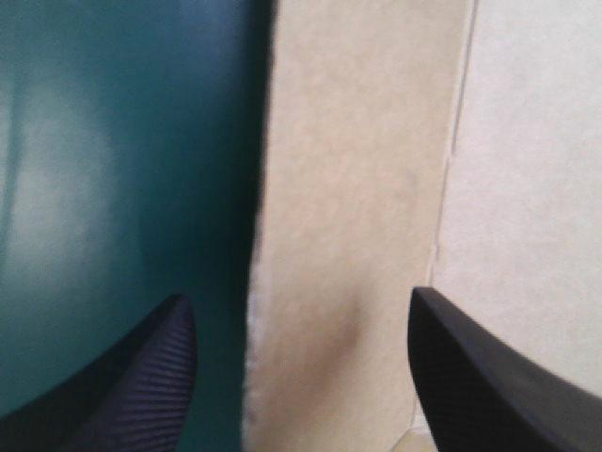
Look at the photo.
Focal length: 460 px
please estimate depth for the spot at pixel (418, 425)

0.197m

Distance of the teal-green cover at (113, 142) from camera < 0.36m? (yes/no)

yes

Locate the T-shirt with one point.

I don't see the T-shirt anywhere in the frame.

